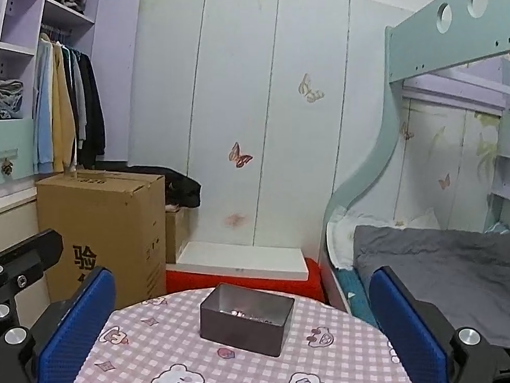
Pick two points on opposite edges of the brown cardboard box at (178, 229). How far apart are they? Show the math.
True size ≈ 24.9 cm
Endpoints: (178, 206), (178, 257)
Apparent size = 257 - 206 = 51 px
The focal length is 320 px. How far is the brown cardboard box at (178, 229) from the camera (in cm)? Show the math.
Depth = focal length · true size / apparent size = 320 · 24.9 / 51 = 156.2 cm
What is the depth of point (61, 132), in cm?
121.4
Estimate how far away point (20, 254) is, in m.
0.115
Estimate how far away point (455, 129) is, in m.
1.572
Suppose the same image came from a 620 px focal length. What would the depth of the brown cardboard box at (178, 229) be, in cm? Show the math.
Depth = focal length · true size / apparent size = 620 · 24.9 / 51 = 302.7 cm
